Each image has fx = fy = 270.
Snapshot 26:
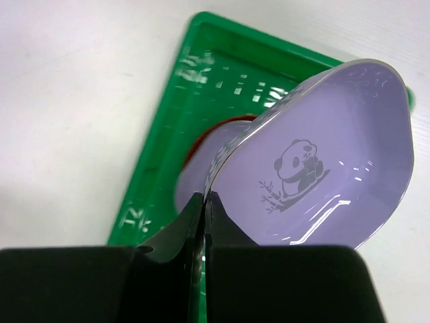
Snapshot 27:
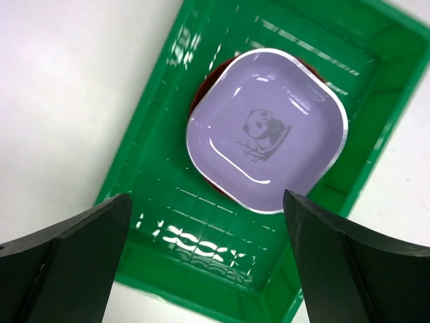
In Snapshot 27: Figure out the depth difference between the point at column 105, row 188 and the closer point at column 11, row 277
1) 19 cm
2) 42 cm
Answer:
1
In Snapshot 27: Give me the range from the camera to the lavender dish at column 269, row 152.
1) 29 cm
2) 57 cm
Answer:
1
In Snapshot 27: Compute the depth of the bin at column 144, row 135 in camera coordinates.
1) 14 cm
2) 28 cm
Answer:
2
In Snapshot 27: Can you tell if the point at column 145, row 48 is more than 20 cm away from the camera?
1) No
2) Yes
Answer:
2
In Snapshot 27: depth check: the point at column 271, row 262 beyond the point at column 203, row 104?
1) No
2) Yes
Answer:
2
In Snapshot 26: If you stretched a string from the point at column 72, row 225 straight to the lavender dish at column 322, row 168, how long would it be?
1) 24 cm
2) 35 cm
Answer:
2
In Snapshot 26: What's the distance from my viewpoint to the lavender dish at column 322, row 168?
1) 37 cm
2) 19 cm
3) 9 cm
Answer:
2
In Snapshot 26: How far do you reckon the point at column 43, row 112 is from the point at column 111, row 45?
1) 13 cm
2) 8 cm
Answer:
1
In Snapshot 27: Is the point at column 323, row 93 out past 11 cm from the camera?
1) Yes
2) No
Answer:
1
